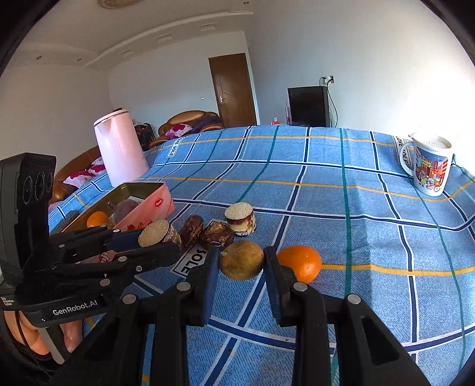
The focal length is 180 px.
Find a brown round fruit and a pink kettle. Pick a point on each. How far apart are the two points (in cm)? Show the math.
Brown round fruit: pixel (241, 260), depth ≈ 10.2 cm
Pink kettle: pixel (118, 141), depth ≈ 40.7 cm
Gap in the image plane ≈ 40.2 cm
Depth gap = 40.7 − 10.2 = 30.5 cm
Distance = √(gap in the image plane² + depth gap²) = √(40.2² + 30.5²) = 50.5 cm
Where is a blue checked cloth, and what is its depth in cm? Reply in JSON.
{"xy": [264, 168], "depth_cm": 35.9}
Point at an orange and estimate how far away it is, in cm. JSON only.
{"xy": [304, 260], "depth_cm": 13.4}
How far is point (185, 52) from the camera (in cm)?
297.3
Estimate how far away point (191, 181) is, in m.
0.37
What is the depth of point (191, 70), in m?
3.26
